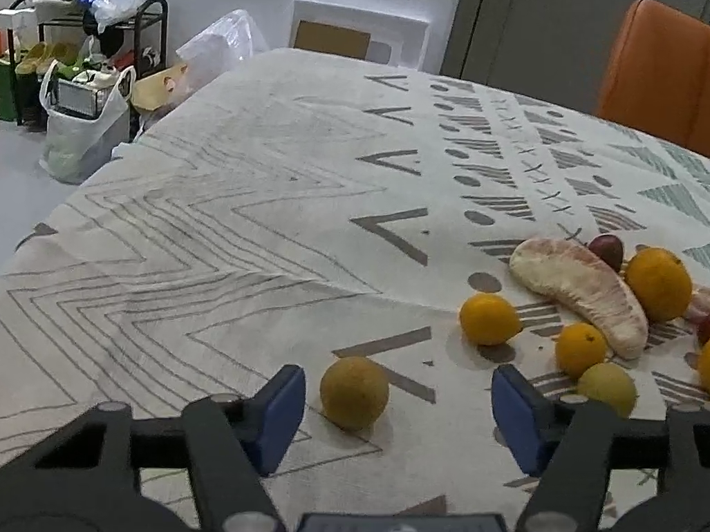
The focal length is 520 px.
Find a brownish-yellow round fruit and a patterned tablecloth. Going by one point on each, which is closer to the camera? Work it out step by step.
Brownish-yellow round fruit: at (355, 392), depth ≈ 17.6 cm
Patterned tablecloth: at (240, 235), depth ≈ 25.3 cm
Comparison: 17.6 < 25.3
Closer to the camera: brownish-yellow round fruit
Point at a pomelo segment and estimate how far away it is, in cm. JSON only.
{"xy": [579, 291], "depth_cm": 26.3}
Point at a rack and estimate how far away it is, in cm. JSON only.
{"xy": [164, 32], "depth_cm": 157.9}
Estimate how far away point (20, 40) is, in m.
1.41
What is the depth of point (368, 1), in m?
1.55
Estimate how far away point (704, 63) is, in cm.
75.1
